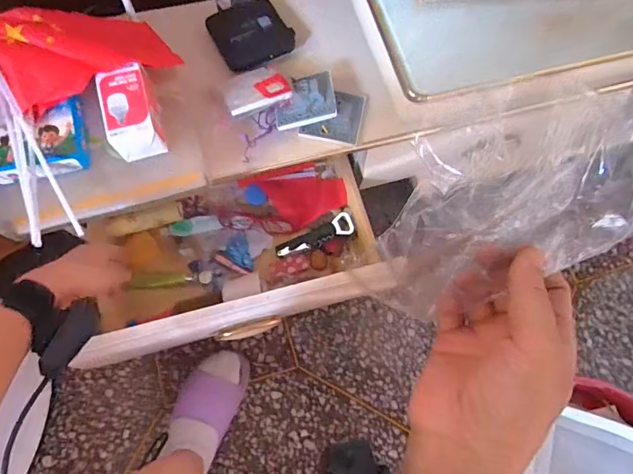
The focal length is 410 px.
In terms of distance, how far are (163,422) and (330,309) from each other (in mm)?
371

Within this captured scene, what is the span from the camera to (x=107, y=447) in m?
0.738

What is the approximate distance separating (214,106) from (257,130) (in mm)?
65

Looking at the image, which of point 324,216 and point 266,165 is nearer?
point 266,165

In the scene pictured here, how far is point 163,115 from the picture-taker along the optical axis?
0.528 m

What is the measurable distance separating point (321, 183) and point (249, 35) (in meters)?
0.250

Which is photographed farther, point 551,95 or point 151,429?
point 151,429

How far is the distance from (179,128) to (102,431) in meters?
0.580

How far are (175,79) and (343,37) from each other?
0.277m

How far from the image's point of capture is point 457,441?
0.206 metres

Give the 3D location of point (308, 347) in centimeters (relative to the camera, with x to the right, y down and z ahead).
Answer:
(-1.6, 21.7, 80.7)

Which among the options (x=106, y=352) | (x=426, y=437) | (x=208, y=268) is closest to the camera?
(x=426, y=437)

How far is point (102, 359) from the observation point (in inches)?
21.54

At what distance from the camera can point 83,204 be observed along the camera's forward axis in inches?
19.84

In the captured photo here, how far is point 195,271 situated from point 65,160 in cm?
27.4

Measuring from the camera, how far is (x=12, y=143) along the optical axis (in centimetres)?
45.4

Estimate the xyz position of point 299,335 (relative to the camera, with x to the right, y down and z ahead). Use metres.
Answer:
(-0.033, 0.195, 0.812)

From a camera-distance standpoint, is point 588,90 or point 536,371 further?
point 588,90

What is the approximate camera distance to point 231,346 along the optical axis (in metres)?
0.796

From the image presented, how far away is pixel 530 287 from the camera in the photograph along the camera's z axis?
221 millimetres

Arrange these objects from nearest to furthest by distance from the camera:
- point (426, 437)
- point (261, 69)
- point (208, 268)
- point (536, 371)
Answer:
point (536, 371)
point (426, 437)
point (261, 69)
point (208, 268)

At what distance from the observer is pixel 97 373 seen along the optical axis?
30.44 inches

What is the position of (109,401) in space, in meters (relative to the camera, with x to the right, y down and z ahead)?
(-0.384, 0.305, 0.761)
